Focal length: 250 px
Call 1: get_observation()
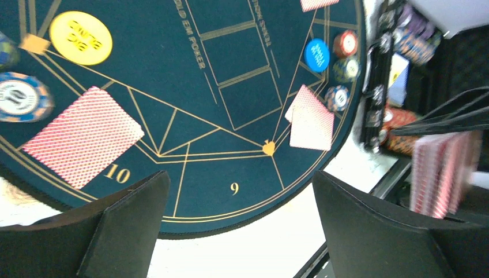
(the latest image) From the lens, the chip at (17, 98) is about 0.203 meters away.
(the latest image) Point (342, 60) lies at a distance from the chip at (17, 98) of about 0.421 meters.
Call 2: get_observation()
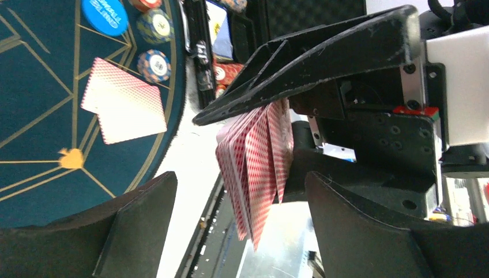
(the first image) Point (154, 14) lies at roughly 0.281 meters from the camera.
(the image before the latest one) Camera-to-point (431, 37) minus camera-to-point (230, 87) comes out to 0.175 meters.
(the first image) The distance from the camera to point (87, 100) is 0.255 meters.
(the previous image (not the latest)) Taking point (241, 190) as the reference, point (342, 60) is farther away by 0.065 meters.
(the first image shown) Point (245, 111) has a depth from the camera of 0.345 meters.
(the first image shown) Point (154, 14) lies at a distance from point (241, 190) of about 0.245 meters.
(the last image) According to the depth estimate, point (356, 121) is 0.157 meters from the camera.
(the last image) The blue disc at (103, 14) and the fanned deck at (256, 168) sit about 0.279 meters from each other.
